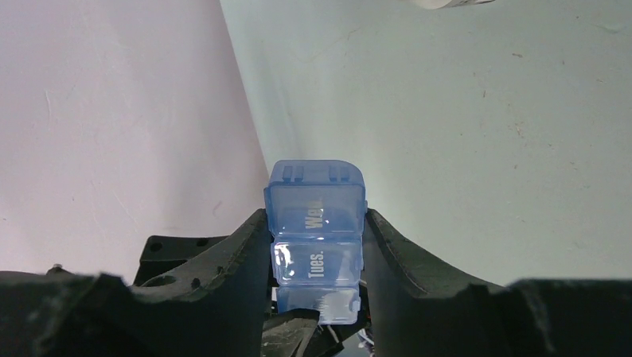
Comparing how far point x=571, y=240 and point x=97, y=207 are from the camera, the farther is point x=97, y=207.
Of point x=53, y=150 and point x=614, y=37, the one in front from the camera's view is point x=614, y=37.
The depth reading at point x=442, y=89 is 11.9 in.
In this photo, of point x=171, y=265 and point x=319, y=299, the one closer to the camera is point x=319, y=299.
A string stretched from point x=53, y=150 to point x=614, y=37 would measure 29.3 in.
